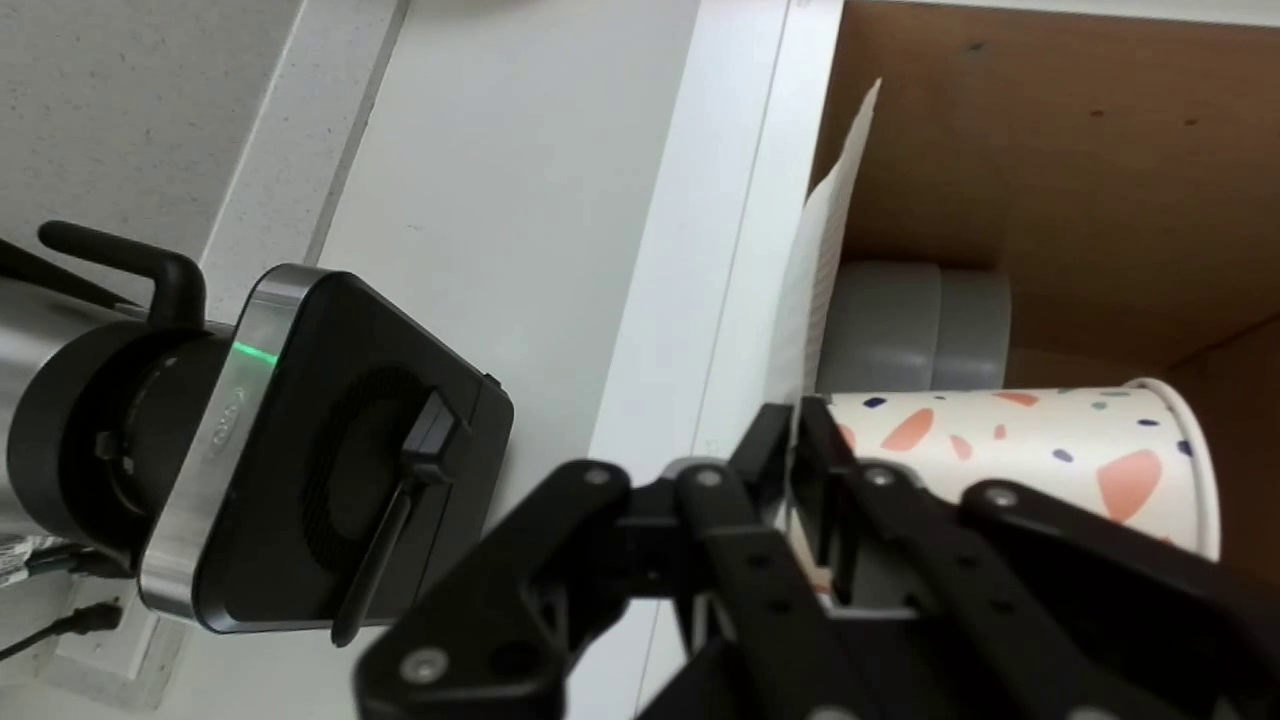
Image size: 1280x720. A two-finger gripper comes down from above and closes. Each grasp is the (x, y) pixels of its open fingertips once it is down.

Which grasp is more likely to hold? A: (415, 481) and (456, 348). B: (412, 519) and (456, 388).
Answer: B

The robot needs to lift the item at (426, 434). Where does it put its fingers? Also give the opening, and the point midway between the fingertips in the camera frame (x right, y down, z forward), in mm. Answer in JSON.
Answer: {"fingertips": [[409, 395], [444, 494]], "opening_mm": 86, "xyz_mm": [-129, 51, 435]}

